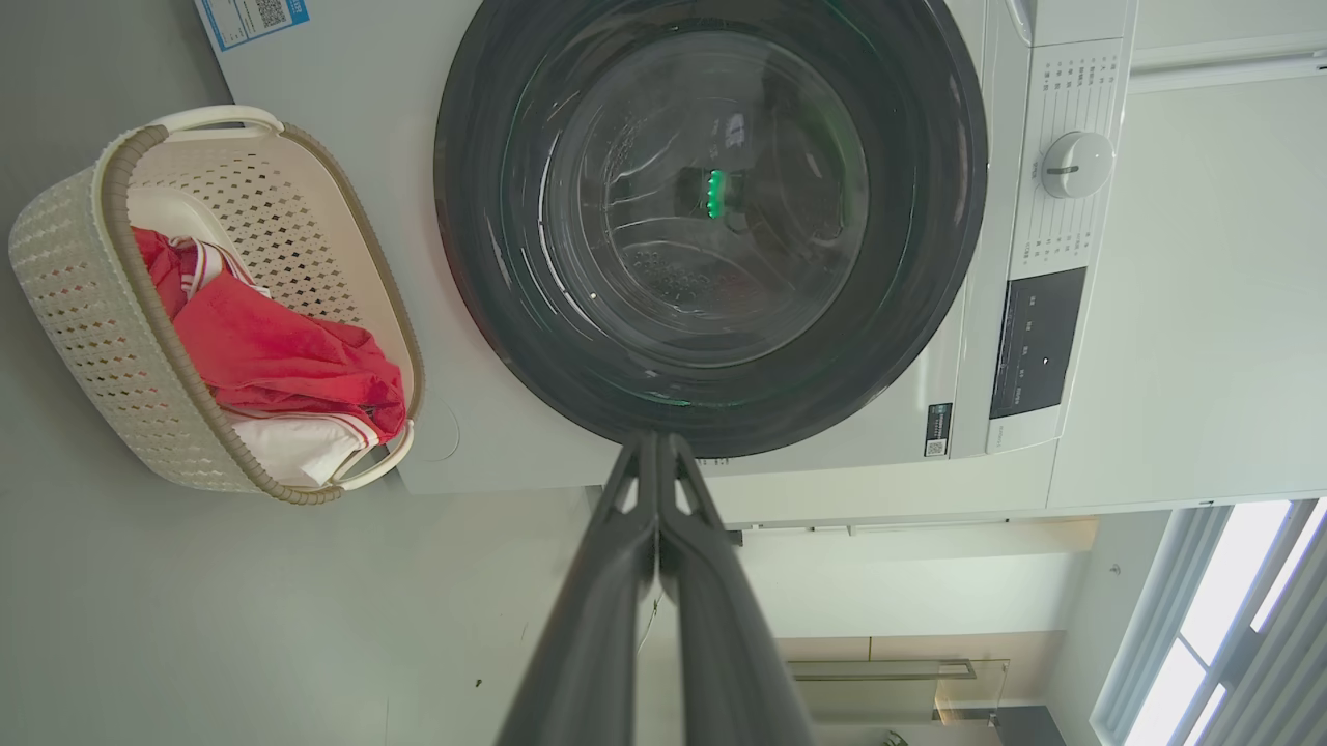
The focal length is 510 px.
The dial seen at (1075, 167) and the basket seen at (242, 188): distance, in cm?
I get 67.3 cm.

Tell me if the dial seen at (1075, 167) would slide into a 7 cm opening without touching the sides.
Yes.

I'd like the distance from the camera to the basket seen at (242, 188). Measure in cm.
Roughly 42.6 cm.

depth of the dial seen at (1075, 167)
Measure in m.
Close to 0.368 m.

